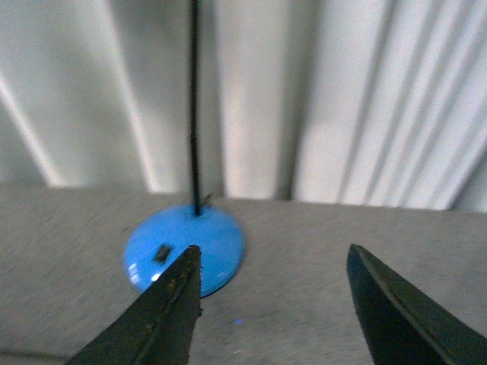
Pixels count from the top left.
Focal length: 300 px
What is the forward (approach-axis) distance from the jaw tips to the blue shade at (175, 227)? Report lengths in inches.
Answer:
Around 8.3 in to go.
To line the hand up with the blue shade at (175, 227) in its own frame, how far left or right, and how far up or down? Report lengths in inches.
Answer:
You'd move 3.6 in to the left and 6.1 in down.
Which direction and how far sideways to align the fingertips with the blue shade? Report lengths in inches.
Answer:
My estimate is 3.6 in to the left.
